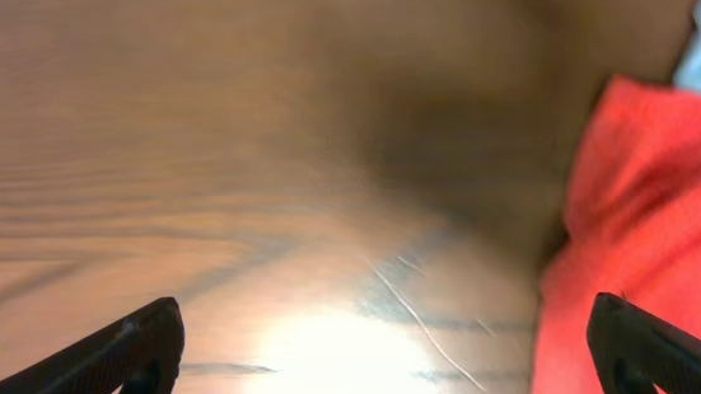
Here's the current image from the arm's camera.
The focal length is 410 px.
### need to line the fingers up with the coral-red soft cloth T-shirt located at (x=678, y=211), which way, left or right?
To bring the tool in line with the coral-red soft cloth T-shirt, nudge it right.

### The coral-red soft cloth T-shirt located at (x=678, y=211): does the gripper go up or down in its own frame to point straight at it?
In gripper coordinates, the vertical direction toward the coral-red soft cloth T-shirt located at (x=678, y=211) is down.

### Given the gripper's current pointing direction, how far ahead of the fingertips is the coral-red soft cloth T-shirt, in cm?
The forward offset of the coral-red soft cloth T-shirt from the gripper's fingertips along the tool axis is 9.4 cm.

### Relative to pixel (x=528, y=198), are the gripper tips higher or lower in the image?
The gripper tips are lower in the image.

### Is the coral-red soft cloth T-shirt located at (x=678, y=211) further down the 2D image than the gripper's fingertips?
No.

